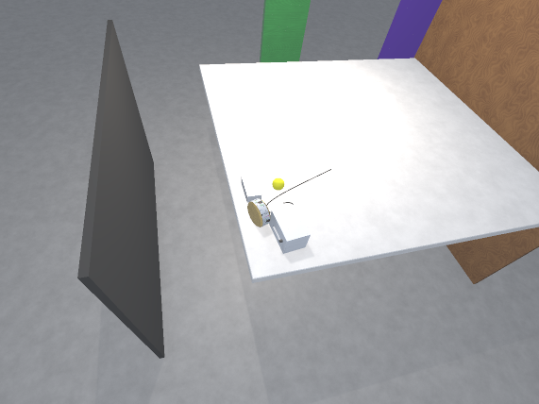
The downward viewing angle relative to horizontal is 50 deg.
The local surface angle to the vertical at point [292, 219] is 90 deg.
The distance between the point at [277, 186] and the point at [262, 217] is 17.5 centimeters.
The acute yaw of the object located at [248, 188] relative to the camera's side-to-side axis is 74 deg.
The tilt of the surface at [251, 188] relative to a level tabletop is 1 deg.
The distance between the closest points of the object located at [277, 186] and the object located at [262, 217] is 10.8 centimeters.
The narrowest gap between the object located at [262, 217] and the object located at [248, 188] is 3.6 centimeters.
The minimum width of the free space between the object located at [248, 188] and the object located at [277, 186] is 5.0 centimeters.
